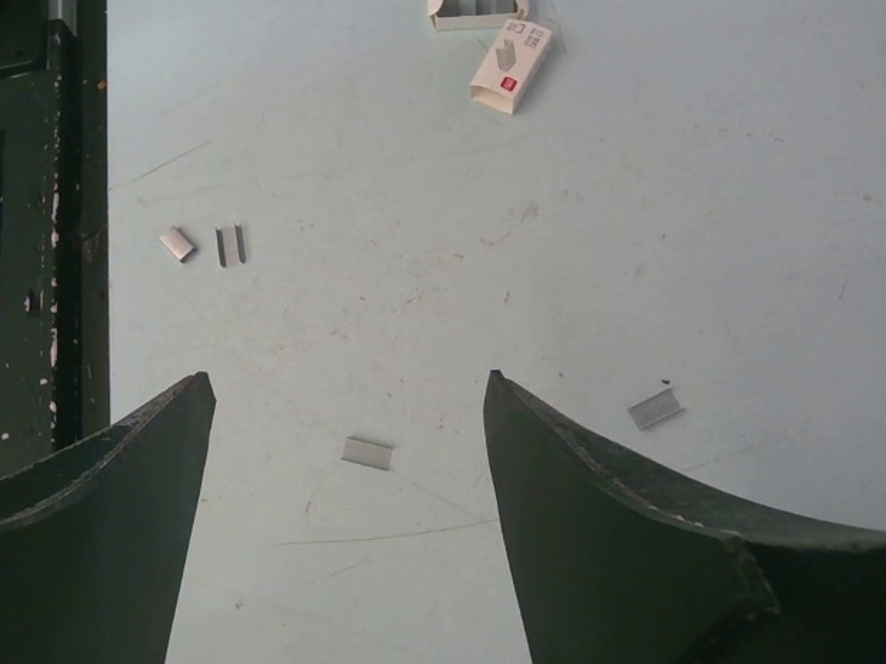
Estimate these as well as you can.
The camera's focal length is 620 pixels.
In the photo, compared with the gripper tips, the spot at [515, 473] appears lower.
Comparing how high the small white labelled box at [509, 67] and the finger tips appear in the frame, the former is higher.
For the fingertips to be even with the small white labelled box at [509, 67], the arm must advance 0.28m.
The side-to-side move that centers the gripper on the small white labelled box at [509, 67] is 0.10m right.
